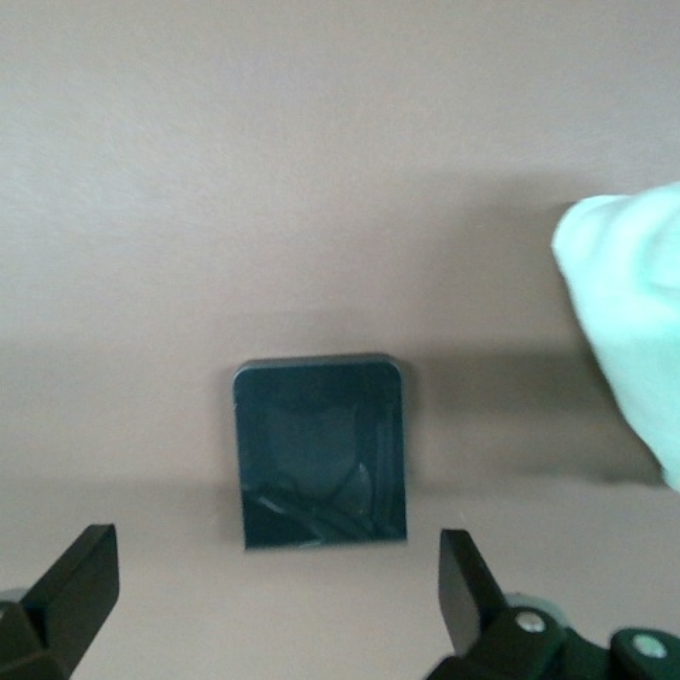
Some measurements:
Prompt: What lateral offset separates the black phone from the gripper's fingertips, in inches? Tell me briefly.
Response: About 0.5 inches right.

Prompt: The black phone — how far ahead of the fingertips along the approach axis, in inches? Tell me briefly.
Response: Around 3.0 inches forward.

